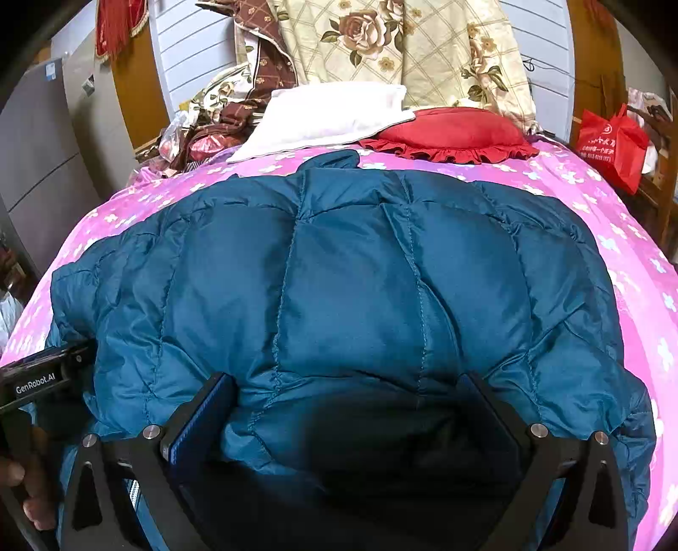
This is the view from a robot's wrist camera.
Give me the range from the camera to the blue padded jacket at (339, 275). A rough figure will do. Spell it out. eleven centimetres
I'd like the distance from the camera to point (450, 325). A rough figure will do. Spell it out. ten centimetres
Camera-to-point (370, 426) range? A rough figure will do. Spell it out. nine centimetres
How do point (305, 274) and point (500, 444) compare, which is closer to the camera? point (500, 444)
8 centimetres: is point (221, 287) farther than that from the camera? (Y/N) Y
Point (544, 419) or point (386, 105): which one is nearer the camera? point (544, 419)
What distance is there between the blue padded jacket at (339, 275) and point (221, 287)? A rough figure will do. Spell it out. five centimetres
